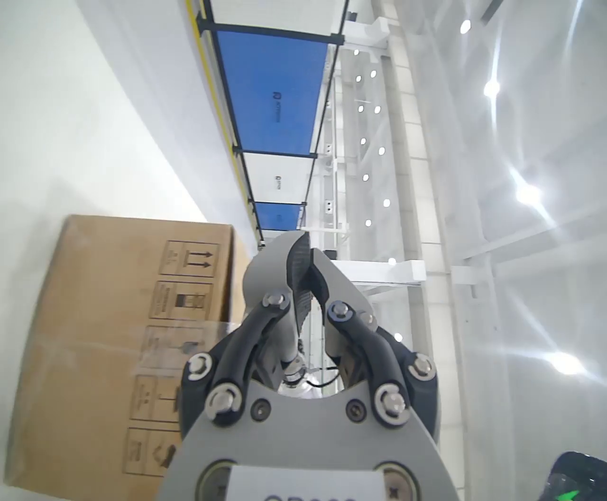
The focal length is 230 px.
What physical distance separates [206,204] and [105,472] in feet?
7.82

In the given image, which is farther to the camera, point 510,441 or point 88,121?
point 510,441

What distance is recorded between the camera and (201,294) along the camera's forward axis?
184mm

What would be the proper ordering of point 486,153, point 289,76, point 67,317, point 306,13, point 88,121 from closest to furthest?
point 67,317 → point 88,121 → point 306,13 → point 289,76 → point 486,153

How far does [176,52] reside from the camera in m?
1.44

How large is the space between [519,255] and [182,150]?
18.879ft

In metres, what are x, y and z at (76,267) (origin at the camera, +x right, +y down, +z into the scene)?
(-0.195, 0.014, 0.178)

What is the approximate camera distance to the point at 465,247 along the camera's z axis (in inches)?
205.72

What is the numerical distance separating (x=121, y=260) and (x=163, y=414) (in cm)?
12.5

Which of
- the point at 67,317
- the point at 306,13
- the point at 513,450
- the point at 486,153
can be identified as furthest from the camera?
the point at 486,153

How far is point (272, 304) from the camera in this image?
3.48 inches

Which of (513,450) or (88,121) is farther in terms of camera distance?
(513,450)

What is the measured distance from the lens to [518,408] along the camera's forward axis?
3632 millimetres

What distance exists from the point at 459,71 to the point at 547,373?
6.33 metres

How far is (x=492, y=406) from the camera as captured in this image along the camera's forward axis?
4.11 m

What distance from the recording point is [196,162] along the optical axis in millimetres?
1945

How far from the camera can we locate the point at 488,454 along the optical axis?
12.977 feet

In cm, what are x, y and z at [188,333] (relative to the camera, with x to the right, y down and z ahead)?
(-9.4, 6.4, 17.3)

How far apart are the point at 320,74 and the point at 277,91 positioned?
462mm

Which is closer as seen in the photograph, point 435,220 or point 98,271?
point 98,271

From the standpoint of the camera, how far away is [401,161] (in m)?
6.11

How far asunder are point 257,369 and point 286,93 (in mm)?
2757

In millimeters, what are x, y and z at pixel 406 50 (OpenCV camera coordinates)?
(2642, -5514, 5909)
